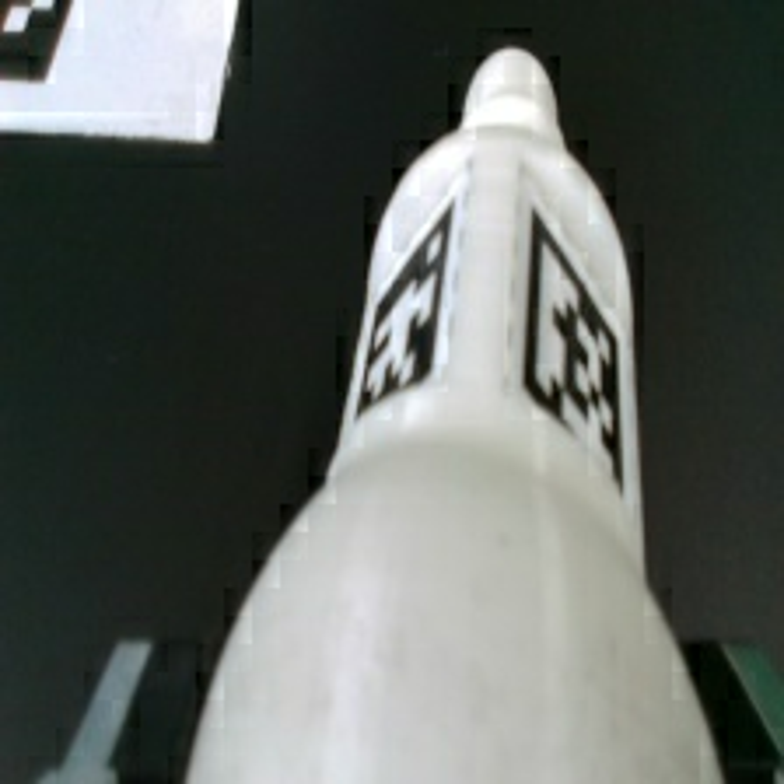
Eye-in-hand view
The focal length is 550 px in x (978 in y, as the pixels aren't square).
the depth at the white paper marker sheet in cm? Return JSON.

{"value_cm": 16.2}

